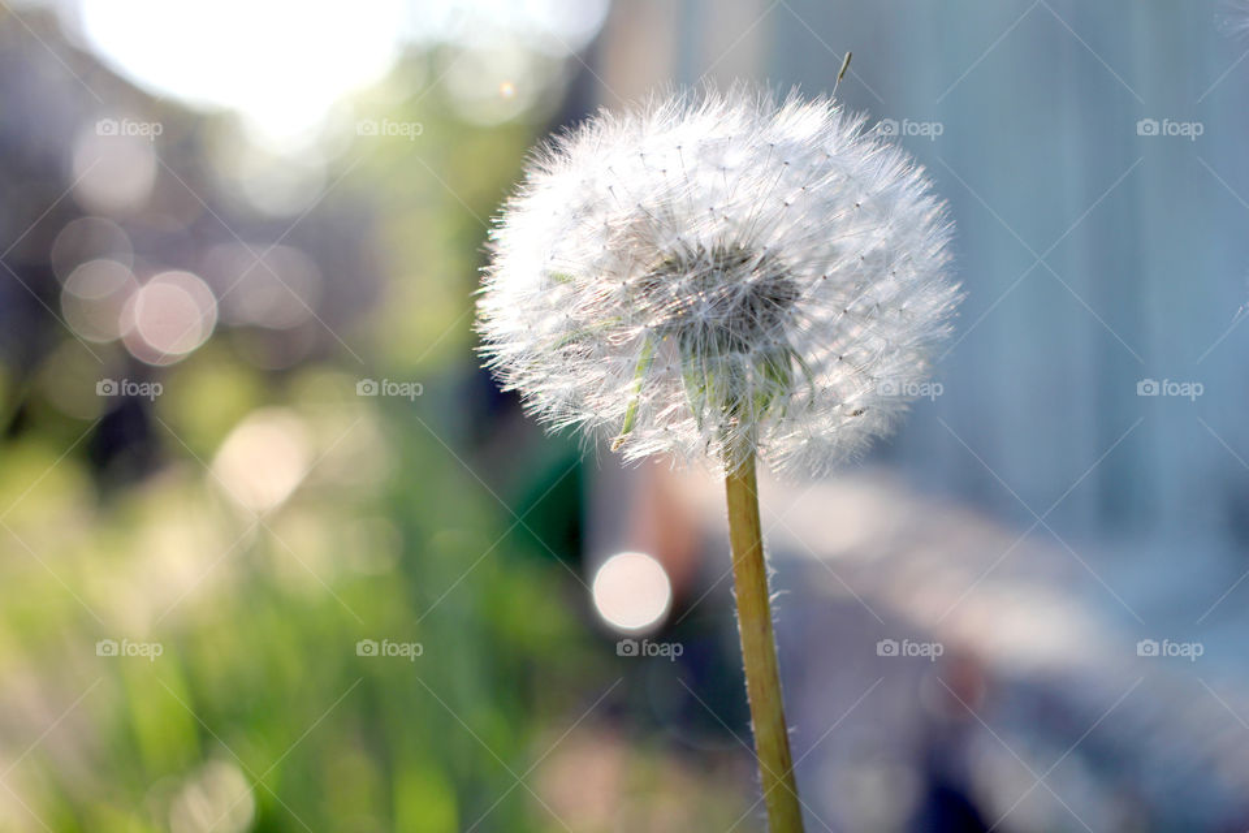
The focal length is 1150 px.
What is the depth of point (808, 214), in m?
0.107
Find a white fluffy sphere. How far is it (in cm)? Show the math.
Position in the image: (721, 283)
Edges: (483, 286), (947, 279)
Size in the image = sqrt((947 - 483)**2 + (286 - 279)**2) = 464 px
True size ~ 4.4 cm
Depth = focal length * true size / size in the image = 1150 * 4.4 / 464 = 10.9 cm
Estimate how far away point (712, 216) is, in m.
0.107
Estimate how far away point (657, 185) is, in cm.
10.9
